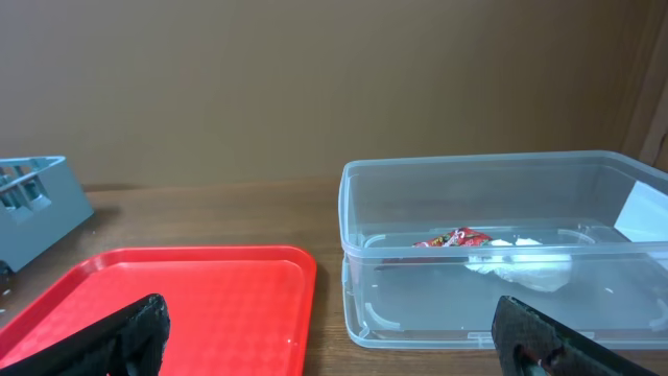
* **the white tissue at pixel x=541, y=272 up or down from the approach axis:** down
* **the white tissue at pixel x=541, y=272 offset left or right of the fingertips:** right: 20.0 centimetres
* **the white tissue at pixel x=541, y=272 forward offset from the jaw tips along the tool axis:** 18.8 centimetres
